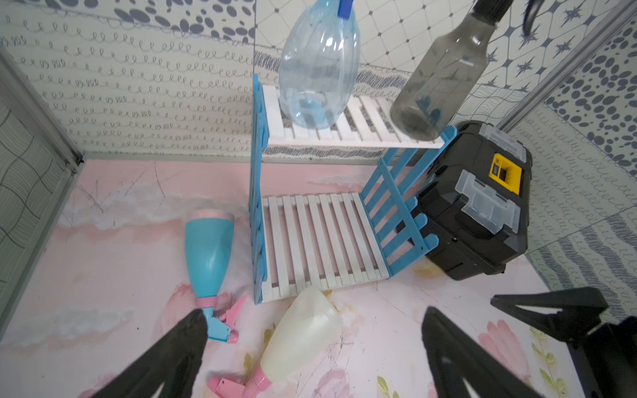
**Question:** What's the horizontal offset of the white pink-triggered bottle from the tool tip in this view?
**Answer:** Left: 0.3 inches

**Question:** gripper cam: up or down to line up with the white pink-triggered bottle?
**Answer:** Down

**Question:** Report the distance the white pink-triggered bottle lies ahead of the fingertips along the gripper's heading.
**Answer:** Approx. 6.0 inches

